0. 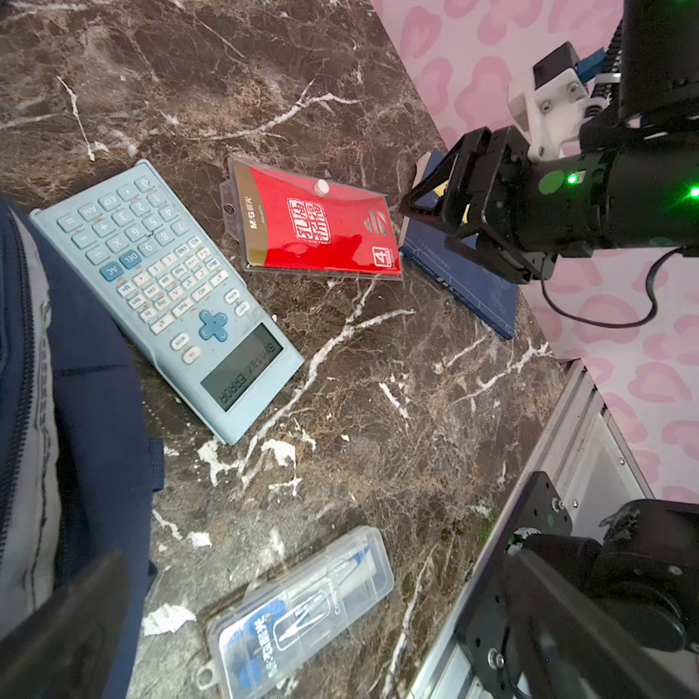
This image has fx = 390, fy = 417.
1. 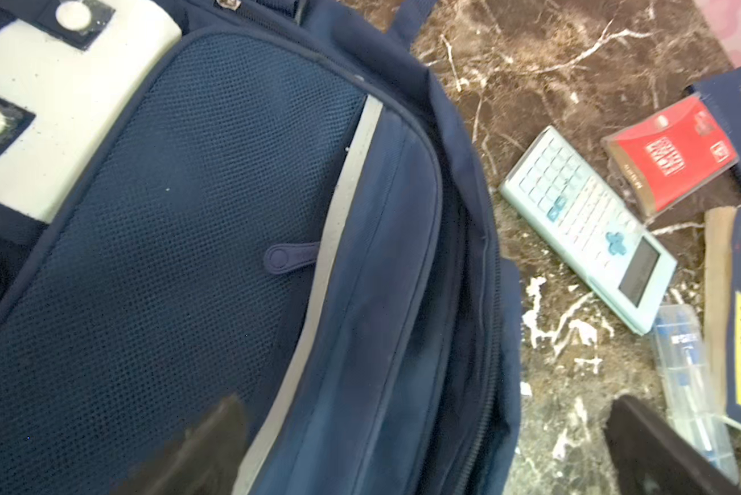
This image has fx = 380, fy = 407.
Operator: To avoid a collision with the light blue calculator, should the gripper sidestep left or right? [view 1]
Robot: left
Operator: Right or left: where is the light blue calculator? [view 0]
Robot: left
